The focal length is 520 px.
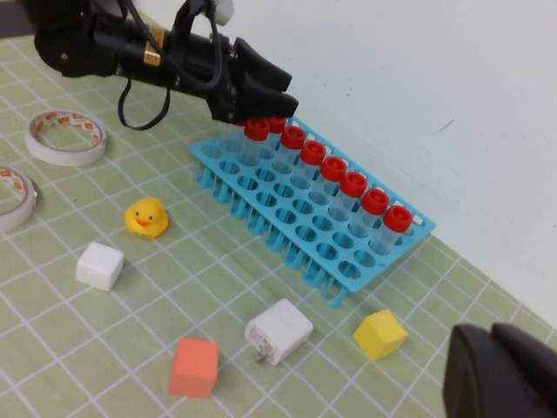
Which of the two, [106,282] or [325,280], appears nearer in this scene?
[106,282]

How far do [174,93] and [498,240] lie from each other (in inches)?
20.56

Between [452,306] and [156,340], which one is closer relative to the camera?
[156,340]

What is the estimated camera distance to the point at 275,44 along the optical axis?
33.07 inches

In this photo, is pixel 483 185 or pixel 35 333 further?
pixel 483 185

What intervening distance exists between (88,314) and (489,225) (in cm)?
51.1

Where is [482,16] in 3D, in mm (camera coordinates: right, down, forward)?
(247, -234, 623)

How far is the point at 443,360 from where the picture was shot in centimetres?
59.5

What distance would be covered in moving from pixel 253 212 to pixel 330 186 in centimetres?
10.0

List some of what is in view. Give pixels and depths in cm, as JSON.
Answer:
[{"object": "rack", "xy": [287, 222], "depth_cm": 63.0}]

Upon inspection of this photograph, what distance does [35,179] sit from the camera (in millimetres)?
610

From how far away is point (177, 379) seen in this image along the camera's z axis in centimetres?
44.9

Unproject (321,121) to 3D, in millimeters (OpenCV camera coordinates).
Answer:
(78, -147, 828)

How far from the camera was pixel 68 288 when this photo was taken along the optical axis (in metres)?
0.514

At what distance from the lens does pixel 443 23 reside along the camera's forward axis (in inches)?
25.79

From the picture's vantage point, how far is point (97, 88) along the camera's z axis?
0.782 meters

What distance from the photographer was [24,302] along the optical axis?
489 mm

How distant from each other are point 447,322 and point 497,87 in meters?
0.290
